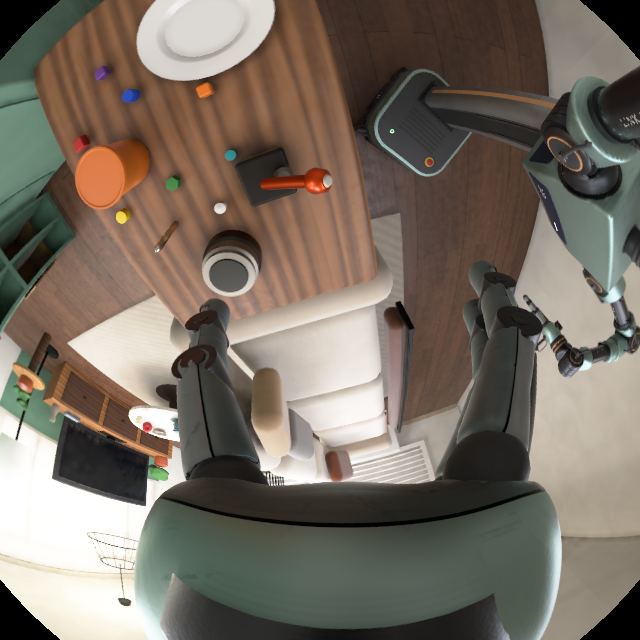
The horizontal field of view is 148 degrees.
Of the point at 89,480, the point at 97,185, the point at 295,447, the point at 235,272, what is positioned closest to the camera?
the point at 97,185

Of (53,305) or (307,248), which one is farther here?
(53,305)

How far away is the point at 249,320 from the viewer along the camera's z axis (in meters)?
0.85

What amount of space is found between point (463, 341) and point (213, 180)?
2917 millimetres

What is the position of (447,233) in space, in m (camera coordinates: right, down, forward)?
(0.882, -0.598, 1.491)

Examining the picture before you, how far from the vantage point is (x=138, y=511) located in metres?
2.48

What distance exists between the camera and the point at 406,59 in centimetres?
67.3

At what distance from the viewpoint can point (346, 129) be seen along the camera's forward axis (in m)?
0.39

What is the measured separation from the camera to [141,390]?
93.16 inches

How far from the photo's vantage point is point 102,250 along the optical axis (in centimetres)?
114.7

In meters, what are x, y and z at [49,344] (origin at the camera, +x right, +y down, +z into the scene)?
(-3.046, 0.276, 1.580)

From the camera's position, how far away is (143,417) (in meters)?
1.96

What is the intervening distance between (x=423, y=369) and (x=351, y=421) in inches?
50.52

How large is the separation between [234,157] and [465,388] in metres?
4.67

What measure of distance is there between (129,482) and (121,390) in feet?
4.53

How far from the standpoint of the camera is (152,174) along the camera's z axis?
0.38 m

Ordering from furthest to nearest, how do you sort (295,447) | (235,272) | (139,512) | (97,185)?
(139,512) → (295,447) → (235,272) → (97,185)

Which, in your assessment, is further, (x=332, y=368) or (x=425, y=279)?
(x=425, y=279)

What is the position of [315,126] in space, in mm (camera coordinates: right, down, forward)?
(-9, -378, 382)

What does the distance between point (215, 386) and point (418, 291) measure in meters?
1.99

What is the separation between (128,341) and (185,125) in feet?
6.94

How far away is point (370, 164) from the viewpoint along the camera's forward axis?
111.9cm

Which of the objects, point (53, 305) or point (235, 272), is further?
point (53, 305)
